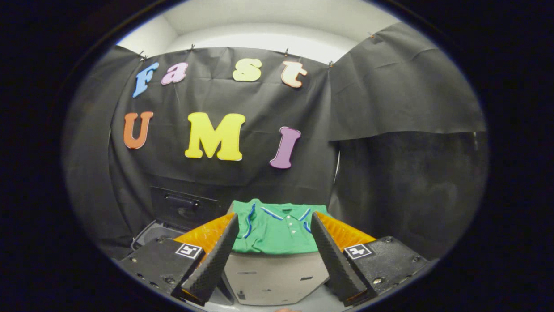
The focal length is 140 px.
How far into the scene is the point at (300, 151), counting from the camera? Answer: 911mm
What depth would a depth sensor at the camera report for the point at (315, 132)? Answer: 895mm
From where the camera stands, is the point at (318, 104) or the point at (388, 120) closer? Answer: The point at (388, 120)
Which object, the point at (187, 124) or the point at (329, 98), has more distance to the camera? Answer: The point at (329, 98)
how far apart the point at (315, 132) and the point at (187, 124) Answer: 819mm
